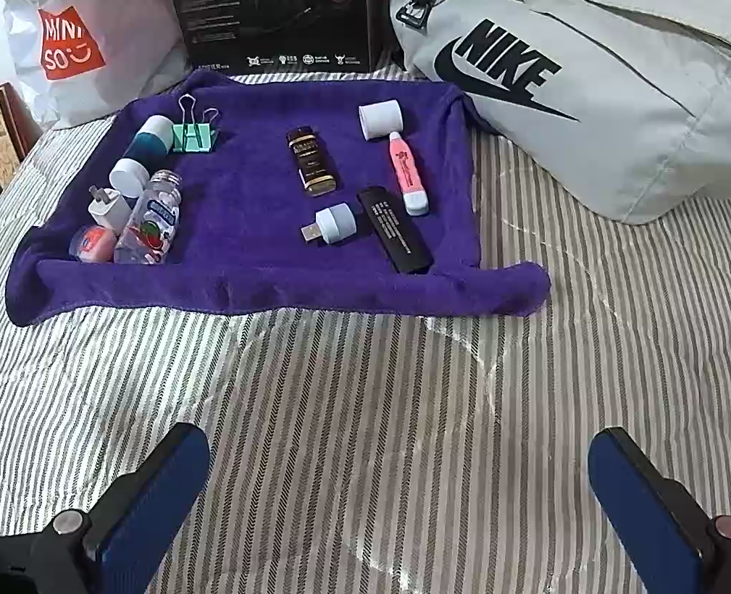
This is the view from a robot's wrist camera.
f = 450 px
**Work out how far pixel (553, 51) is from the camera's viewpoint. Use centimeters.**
26 cm

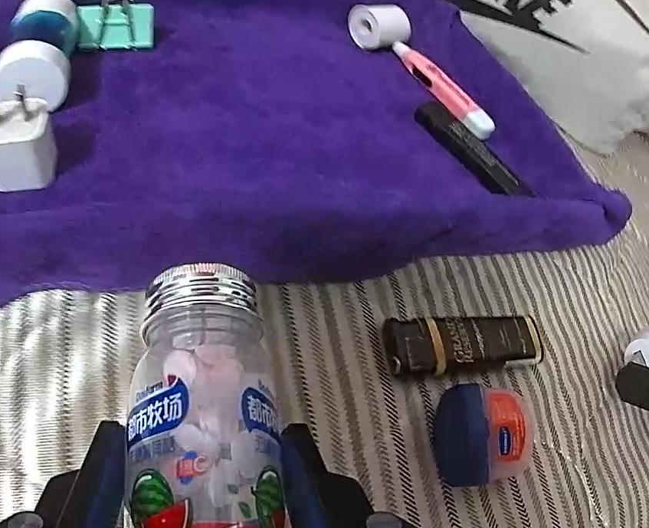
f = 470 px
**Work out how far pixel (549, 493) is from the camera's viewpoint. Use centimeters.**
16 cm

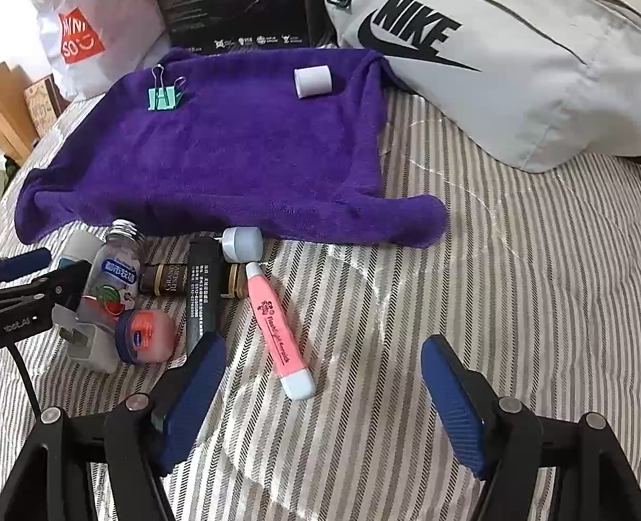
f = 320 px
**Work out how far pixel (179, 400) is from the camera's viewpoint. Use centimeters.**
7 cm

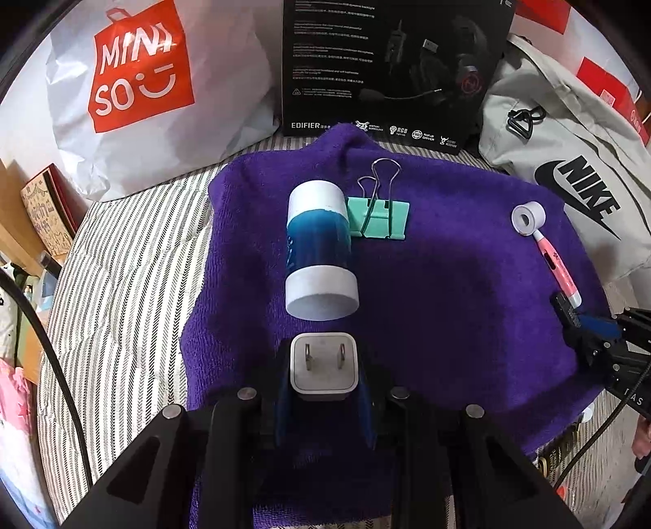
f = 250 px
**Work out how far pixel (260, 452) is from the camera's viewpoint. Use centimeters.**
6 cm

